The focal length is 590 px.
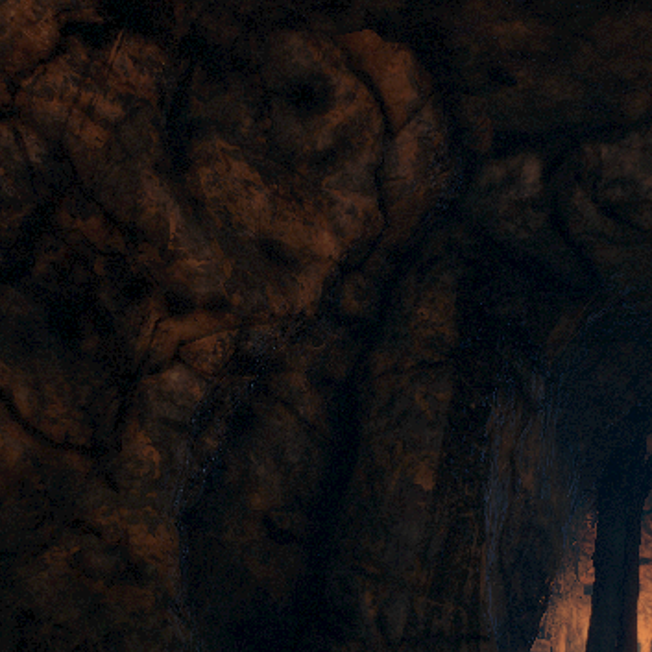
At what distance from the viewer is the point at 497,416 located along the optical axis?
5971 mm

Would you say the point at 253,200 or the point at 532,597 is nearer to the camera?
the point at 253,200

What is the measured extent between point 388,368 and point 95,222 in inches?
118

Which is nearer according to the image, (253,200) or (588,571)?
(253,200)

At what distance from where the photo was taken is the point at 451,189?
19.4 ft

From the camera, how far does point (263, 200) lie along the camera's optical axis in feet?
16.7

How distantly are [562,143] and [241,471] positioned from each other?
423cm

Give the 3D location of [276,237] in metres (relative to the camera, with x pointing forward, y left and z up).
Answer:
(5.26, 0.46, 0.80)

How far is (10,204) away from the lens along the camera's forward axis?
4.32 meters

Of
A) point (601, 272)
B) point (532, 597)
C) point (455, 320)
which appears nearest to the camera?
point (455, 320)

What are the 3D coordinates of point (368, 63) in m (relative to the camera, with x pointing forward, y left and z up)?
(4.75, -0.33, 2.10)

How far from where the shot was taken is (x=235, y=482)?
210 inches

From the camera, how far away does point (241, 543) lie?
529 centimetres

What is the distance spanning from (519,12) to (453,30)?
0.49 metres

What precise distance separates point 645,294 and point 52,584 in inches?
240

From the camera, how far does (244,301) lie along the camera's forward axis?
15.5 ft

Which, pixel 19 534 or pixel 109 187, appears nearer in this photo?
pixel 19 534

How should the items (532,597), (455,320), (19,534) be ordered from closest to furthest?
(19,534) → (455,320) → (532,597)

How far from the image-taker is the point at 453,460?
5.38 m

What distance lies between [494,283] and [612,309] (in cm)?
164

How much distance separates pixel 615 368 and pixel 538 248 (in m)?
2.68

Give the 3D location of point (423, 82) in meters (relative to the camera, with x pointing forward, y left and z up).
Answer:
(5.07, -0.82, 2.08)

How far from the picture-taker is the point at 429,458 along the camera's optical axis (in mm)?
5296
